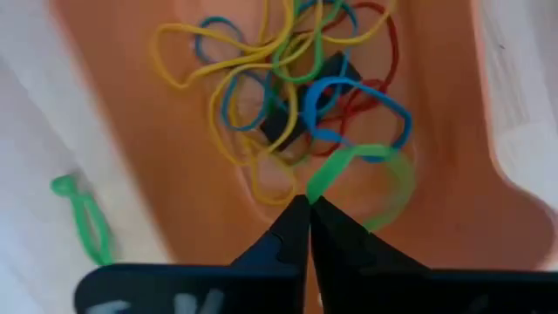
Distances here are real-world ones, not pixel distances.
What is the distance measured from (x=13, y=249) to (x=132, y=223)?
9.5 centimetres

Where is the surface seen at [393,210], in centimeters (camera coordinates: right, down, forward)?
(6.8, 3.1, 17.2)

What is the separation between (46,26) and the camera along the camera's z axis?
0.160m

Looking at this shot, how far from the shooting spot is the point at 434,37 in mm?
138

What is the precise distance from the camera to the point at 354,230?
74mm

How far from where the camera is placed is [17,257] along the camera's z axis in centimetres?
20.3

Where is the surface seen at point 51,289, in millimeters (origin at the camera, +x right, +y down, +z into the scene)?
(-173, 96, 210)

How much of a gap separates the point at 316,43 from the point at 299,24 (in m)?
0.014

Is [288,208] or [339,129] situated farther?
[339,129]

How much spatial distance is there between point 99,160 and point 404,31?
0.642ft

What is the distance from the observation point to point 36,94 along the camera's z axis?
170 mm

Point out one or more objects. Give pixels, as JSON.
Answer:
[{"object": "green rubber band", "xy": [370, 174]}]

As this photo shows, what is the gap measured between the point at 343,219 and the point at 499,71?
14.1 centimetres

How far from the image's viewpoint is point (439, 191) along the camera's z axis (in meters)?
0.155

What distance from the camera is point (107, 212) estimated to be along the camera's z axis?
0.622ft

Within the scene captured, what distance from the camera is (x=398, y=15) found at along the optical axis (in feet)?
0.471

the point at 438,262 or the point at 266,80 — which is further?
the point at 266,80

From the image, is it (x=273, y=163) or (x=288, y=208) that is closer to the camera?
(x=288, y=208)
